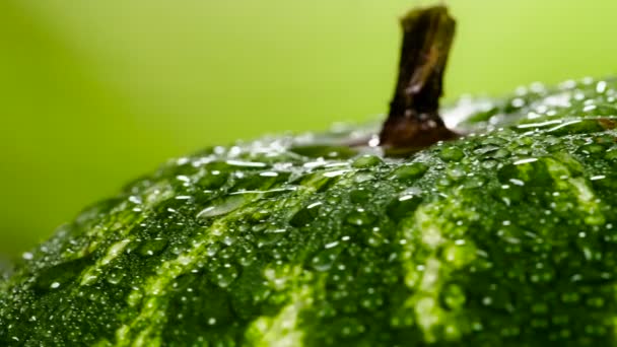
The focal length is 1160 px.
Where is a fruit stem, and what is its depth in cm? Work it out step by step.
Location: (420, 81)
Endpoints: (408, 149), (433, 6)
Apparent size = sqrt((433 - 408)^2 + (149 - 6)^2) = 145 px
Physical size: about 2.3 cm
Distance from the camera = focal length * physical size / apparent size = 1160 * 2.3 / 145 = 18.4 cm
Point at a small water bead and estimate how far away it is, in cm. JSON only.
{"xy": [225, 205], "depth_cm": 15.2}
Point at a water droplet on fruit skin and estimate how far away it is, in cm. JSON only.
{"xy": [410, 171], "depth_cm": 14.5}
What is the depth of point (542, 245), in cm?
12.9
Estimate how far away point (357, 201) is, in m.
0.141
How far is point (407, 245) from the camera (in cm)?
13.4
